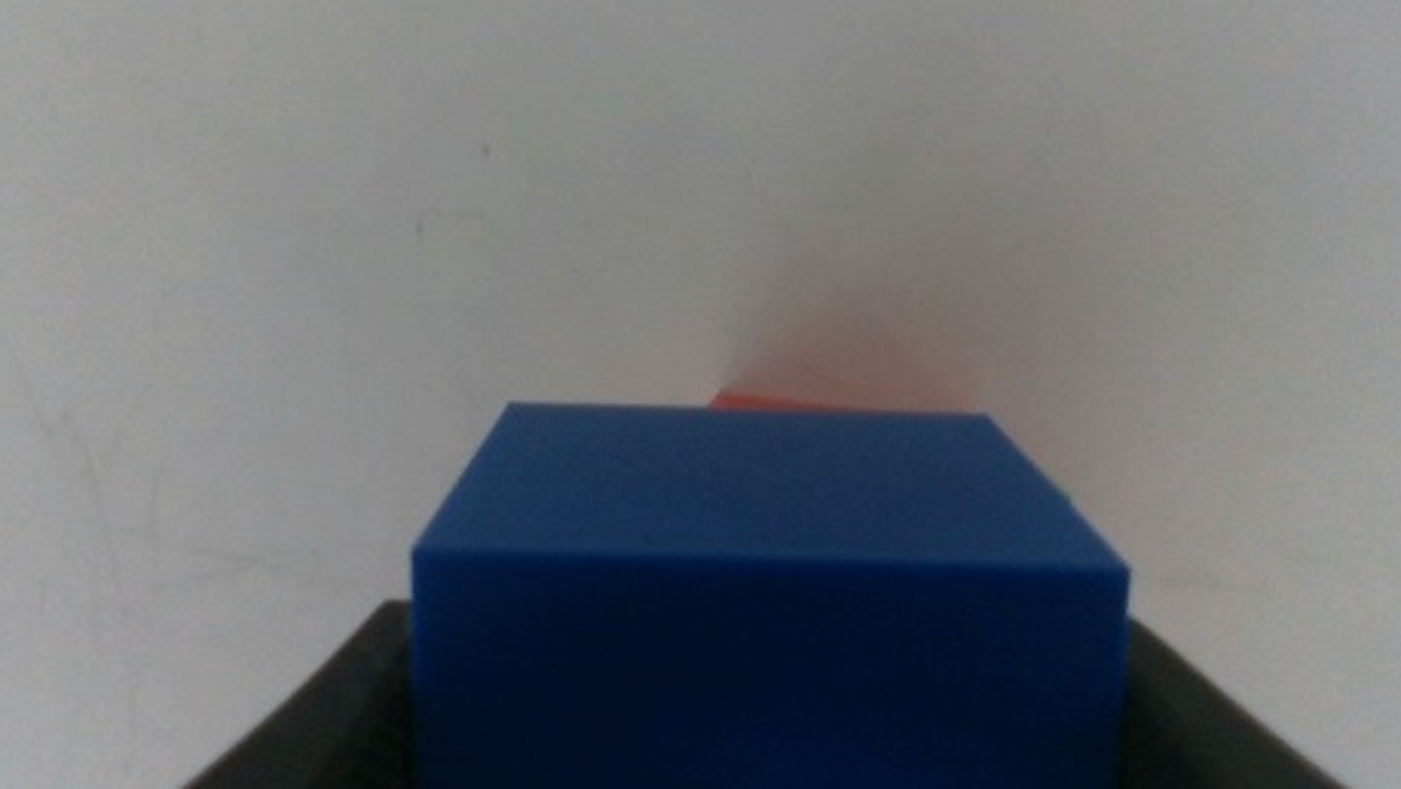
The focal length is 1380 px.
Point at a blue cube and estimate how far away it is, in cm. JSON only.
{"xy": [772, 616], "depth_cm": 11.1}
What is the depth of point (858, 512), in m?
0.124
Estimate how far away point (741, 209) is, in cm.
25.3
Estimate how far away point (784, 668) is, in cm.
11.1
